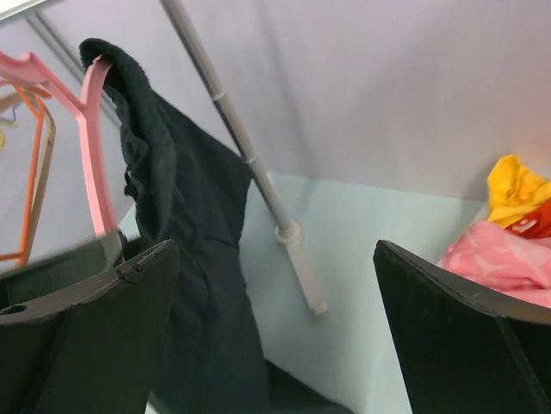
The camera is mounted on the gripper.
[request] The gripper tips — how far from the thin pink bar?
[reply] Roughly 0.206 meters.
